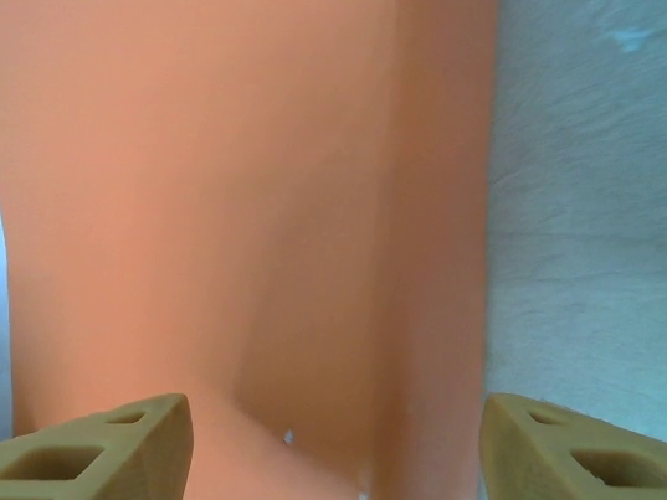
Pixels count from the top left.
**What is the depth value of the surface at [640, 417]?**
About 12.5 cm.

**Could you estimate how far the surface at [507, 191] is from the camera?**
About 13.8 cm.

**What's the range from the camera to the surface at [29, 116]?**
About 13.4 cm.

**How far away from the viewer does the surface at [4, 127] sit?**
About 13.8 cm.

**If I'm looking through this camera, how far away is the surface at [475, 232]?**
About 13.8 cm.

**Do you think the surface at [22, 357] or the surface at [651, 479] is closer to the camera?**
The surface at [651, 479].

